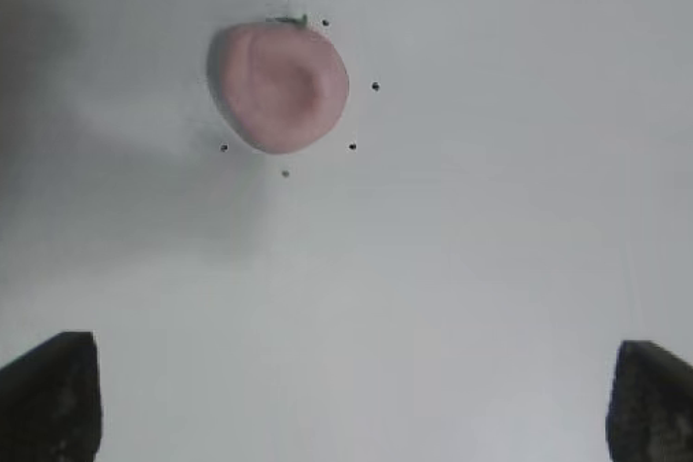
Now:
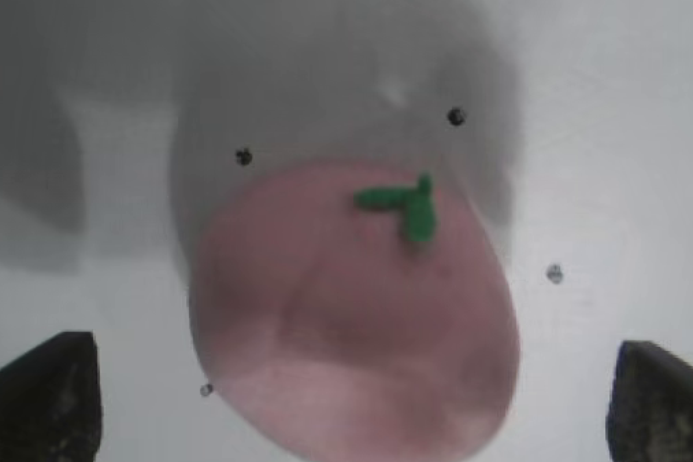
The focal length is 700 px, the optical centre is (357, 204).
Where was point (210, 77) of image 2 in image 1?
[217, 37]
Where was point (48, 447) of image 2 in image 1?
on the gripper
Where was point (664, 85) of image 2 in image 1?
[401, 31]
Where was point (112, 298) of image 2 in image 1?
[177, 130]
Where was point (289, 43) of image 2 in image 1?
[248, 22]
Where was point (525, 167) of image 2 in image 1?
[349, 67]
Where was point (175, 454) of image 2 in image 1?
[204, 204]
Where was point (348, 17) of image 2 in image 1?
[271, 11]
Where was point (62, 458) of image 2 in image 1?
on the gripper
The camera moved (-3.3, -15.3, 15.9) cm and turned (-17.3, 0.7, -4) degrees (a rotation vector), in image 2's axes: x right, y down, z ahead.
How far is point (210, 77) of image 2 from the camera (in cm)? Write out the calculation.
Match in image 1: (217, 37)
Lens distortion: small
With the camera's turn undone = (217, 37) rotated by (17.3, -0.7, 4) degrees = (210, -224)
Shift in y = -224 - 77 = -301 px
Pixels from centre = -224 - 204 = -428 px
Depth = (focal length * move down - pixels from centre * move ahead) / shift = (700 * (-15.3) - (-428) * 15.9) / (-301) = (-10710 - (-6805.2)) / (-301) = -3904.8 / (-301) = 13.0 cm
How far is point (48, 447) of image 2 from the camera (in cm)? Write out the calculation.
Match in image 1: it moves with the camera, so can't triangulate
Depth by eye ~ 10.2 cm
